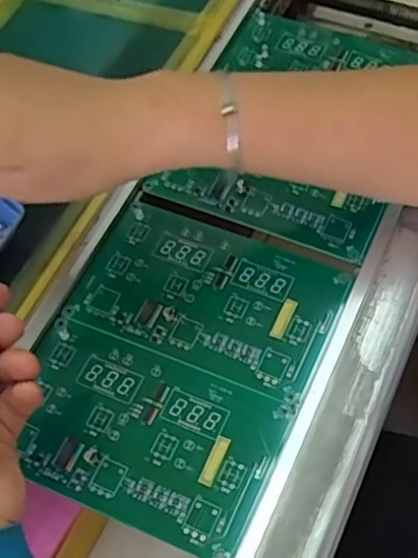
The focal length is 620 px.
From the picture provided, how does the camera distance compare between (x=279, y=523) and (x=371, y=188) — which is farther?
(x=371, y=188)

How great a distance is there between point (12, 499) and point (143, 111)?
0.205m

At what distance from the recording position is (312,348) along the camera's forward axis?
1.275 ft

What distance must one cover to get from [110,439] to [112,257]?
13.4cm

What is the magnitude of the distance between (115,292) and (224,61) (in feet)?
0.783

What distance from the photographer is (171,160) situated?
1.155 feet

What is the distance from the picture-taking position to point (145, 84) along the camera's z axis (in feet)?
1.152

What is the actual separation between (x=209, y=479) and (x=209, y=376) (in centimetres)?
6.6

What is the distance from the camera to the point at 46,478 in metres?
0.365

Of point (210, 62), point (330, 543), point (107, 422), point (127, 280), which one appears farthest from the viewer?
point (210, 62)

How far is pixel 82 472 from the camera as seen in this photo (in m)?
0.363

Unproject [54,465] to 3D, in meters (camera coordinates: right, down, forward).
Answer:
(-0.091, 0.112, 0.367)

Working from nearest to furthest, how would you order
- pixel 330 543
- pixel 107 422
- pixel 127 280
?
1. pixel 330 543
2. pixel 107 422
3. pixel 127 280

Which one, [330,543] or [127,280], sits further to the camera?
[127,280]

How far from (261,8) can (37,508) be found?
46.5 centimetres

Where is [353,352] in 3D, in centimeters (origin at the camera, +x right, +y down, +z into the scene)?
(8.9, 4.5, 37.0)

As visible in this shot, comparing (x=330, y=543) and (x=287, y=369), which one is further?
(x=287, y=369)

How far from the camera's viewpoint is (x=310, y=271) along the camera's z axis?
1.382 feet

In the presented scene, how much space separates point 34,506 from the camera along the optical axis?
41.0cm

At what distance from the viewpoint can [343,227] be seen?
438 millimetres

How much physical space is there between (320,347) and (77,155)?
7.12 inches

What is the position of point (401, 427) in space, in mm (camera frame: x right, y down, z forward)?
(304, 234, 932)

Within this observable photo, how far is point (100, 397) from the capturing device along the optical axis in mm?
389
